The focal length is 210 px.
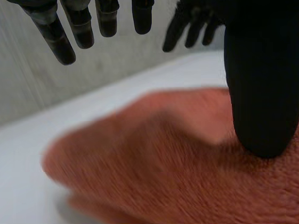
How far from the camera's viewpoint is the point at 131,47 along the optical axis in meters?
0.767

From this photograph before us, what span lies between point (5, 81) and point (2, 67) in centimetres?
3.8

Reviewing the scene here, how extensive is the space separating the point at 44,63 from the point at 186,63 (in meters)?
0.479

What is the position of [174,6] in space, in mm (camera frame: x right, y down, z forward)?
(102, -434, 854)

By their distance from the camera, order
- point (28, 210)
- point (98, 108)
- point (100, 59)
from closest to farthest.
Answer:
point (28, 210)
point (98, 108)
point (100, 59)

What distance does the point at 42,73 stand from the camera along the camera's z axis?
1.985ft

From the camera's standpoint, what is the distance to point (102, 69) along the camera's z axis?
71.1 centimetres

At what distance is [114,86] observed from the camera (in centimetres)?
68.4

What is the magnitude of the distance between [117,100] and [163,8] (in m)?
0.496

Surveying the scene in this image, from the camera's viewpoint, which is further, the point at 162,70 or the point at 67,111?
the point at 162,70

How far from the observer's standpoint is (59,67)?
2.068 feet

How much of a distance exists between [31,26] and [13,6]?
0.189ft

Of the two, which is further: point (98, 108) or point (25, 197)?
point (98, 108)

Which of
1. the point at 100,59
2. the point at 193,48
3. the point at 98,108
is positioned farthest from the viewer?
the point at 193,48

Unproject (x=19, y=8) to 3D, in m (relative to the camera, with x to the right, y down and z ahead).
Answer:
(-0.341, -0.272, 0.549)

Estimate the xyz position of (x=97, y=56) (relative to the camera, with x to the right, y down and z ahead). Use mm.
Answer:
(-173, -184, 694)

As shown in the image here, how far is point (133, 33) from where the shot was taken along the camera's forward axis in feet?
2.497

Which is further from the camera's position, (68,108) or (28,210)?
(68,108)

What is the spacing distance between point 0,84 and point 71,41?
0.749 ft

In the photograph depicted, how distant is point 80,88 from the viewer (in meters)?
0.677

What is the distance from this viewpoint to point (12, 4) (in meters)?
0.539

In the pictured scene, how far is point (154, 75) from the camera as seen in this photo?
2.354 feet

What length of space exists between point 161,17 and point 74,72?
41.1 centimetres
